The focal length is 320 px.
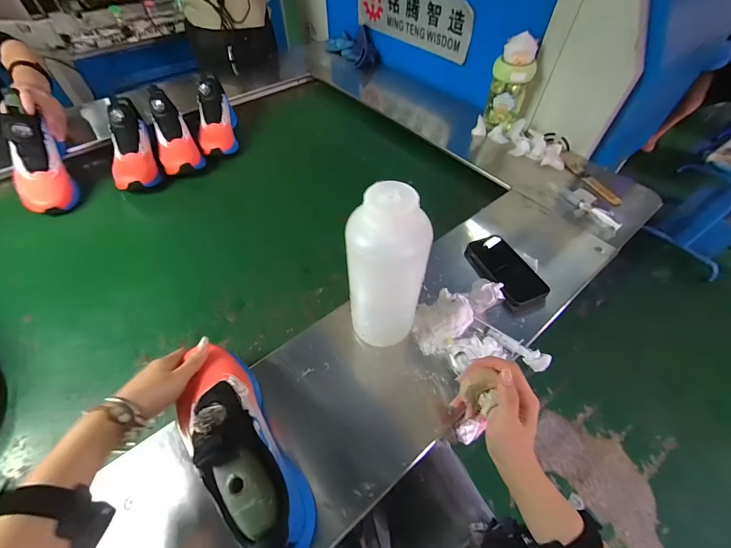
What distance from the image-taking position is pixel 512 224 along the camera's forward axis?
70.7 centimetres

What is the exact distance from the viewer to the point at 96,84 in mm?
1186

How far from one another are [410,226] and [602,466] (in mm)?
1198

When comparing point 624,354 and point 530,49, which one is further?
point 624,354

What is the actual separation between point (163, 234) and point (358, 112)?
0.654 metres

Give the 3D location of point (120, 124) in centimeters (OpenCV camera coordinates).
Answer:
(-54.7, -33.4, 71.1)

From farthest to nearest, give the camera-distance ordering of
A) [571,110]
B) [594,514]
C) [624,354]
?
[624,354]
[594,514]
[571,110]

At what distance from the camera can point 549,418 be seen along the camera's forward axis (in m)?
1.088

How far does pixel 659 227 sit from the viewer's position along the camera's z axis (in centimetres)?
149.3

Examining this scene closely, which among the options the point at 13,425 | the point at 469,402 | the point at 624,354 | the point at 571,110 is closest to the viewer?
the point at 469,402

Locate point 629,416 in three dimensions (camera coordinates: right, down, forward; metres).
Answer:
(1.007, 0.545, 1.216)

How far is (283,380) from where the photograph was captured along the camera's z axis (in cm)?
44.6

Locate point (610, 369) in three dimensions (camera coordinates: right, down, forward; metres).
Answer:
(0.922, 0.359, 1.195)

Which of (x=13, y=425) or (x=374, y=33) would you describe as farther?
(x=374, y=33)

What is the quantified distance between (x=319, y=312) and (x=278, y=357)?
112 millimetres

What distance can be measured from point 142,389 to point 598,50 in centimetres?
95.1

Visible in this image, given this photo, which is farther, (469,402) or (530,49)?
(530,49)

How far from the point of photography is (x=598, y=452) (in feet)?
3.408

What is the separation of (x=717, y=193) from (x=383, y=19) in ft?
5.316

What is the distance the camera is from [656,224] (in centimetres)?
149.7

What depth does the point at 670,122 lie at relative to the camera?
1742 mm

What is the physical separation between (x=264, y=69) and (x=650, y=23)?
1101mm

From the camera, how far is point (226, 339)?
513mm
